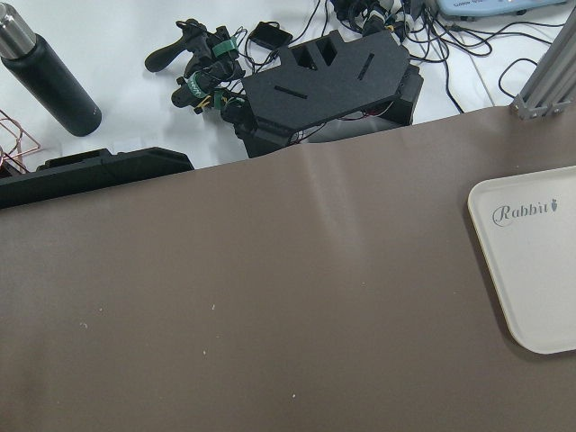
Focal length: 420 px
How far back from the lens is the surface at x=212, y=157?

Maybe 732 mm.

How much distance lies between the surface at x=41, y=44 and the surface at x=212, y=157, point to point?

It comes to 301 mm.

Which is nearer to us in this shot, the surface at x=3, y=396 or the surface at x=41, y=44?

The closer one is the surface at x=3, y=396.

